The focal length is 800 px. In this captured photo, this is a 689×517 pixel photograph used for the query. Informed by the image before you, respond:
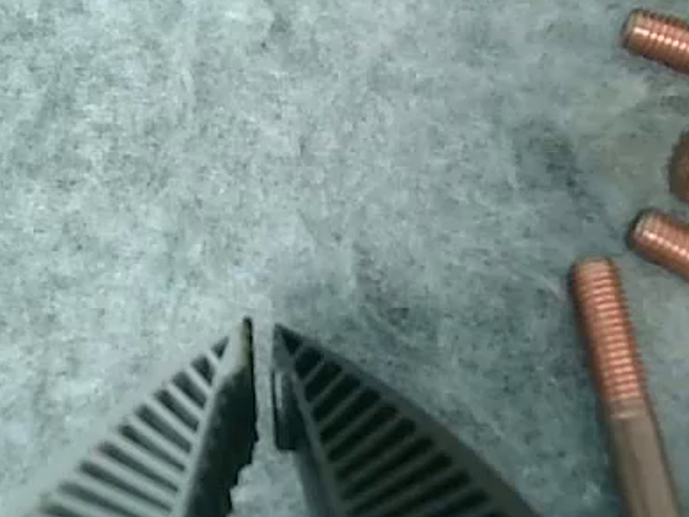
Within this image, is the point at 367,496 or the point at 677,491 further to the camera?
the point at 677,491

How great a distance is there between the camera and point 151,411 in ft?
0.358

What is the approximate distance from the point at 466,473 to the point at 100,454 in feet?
0.150

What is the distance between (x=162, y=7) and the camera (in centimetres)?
16.4

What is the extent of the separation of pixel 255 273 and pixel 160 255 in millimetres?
19

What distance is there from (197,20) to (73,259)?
5.4cm

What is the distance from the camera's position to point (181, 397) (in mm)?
112

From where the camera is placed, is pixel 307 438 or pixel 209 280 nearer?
pixel 307 438

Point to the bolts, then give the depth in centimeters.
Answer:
(638,413), 13.6 centimeters

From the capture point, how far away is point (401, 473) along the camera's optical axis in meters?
0.099

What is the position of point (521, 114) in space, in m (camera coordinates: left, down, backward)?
(-0.035, -0.028, -0.158)

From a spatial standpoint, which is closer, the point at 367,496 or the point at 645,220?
the point at 367,496

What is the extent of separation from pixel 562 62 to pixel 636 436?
0.241ft

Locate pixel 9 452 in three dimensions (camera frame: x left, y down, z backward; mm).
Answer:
(61, 36, -147)

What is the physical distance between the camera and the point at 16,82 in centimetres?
16.1

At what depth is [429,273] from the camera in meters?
0.152

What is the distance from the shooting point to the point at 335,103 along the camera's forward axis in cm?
15.9

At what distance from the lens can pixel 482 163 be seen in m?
0.156
